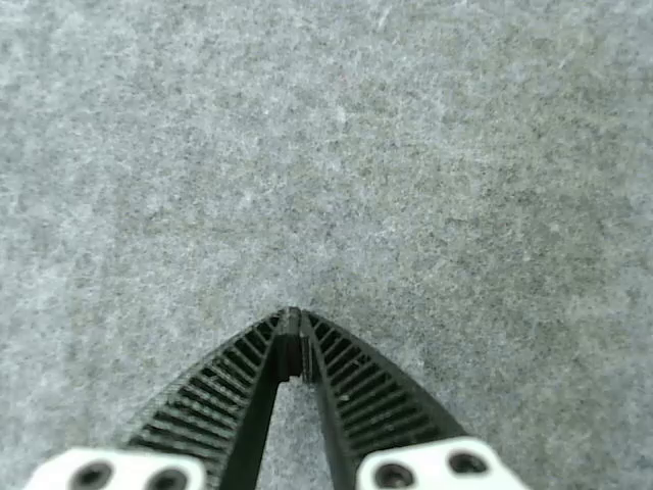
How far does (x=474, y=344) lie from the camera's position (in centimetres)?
13.2

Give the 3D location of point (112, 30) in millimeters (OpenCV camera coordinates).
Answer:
(-65, -67, 148)

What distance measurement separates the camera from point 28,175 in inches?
5.64

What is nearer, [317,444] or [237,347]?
[237,347]

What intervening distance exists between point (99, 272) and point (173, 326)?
0.091 feet

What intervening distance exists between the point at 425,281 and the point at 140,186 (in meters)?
0.090

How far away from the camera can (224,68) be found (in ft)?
0.477

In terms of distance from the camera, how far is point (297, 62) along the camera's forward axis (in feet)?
0.475

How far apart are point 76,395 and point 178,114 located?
0.288 ft

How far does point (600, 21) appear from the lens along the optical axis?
14.3 cm

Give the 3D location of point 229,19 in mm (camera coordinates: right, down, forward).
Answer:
(-27, -70, 147)

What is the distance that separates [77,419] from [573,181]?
0.159 metres

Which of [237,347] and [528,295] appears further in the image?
[528,295]

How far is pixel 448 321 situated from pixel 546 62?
0.084 m

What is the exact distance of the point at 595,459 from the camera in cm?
12.8

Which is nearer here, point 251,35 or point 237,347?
point 237,347

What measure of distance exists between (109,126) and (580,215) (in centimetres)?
14.3

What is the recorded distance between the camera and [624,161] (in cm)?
13.8

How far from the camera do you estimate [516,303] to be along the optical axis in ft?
0.438

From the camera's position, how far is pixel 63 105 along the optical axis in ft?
0.478

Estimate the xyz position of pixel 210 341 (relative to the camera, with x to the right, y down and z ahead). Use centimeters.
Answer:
(-3.1, 2.9, 13.5)
